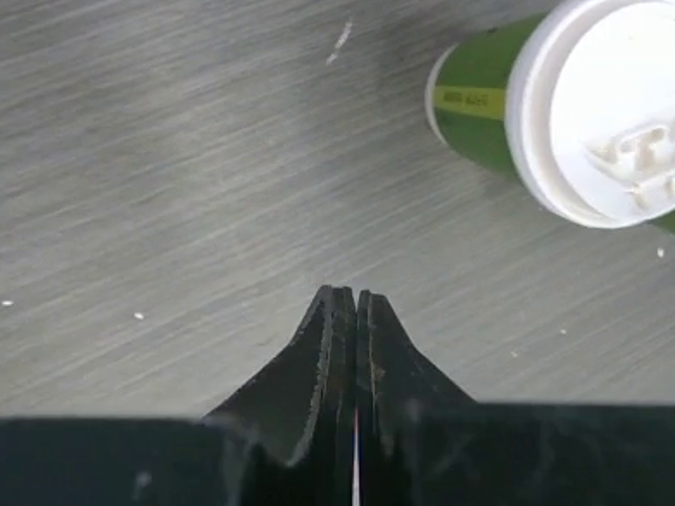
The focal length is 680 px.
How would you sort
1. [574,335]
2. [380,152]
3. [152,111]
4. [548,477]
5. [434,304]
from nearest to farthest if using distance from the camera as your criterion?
[548,477] → [152,111] → [380,152] → [434,304] → [574,335]

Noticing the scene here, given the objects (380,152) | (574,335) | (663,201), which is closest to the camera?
(663,201)

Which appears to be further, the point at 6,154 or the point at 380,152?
the point at 380,152

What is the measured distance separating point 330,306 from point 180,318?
0.702 feet

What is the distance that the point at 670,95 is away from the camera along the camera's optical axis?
24.0 cm

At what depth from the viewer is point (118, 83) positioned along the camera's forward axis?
0.963 ft

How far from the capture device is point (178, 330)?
329 millimetres

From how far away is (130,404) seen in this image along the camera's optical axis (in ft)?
1.085

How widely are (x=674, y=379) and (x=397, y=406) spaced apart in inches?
16.58

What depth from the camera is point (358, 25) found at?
319 millimetres

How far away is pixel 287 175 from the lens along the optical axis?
0.326m

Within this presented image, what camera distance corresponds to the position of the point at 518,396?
15.82 inches

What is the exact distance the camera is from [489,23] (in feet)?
1.110

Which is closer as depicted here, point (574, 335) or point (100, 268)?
point (100, 268)

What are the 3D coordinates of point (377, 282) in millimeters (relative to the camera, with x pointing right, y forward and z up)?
(21, 355, -15)

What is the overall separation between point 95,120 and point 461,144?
6.41 inches

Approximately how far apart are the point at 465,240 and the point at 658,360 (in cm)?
17.0

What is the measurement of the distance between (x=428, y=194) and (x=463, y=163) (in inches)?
0.98

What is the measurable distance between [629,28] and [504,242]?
0.162 metres

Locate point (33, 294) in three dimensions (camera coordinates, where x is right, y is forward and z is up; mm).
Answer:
(-134, 305, -18)

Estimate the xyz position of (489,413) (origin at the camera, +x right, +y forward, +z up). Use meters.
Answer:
(0.008, 0.035, -0.008)

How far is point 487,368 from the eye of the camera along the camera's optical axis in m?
0.390

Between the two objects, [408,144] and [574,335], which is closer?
[408,144]
